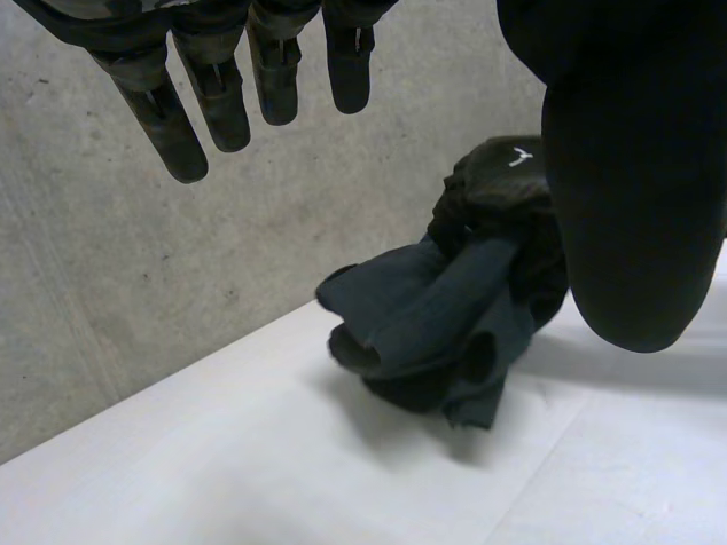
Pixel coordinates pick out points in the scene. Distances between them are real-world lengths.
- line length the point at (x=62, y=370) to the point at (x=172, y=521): 0.34 m
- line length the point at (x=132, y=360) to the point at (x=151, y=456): 0.22 m
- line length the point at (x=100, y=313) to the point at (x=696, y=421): 0.67 m
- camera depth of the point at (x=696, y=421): 0.31 m
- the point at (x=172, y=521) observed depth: 0.36 m
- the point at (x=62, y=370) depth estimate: 0.58 m
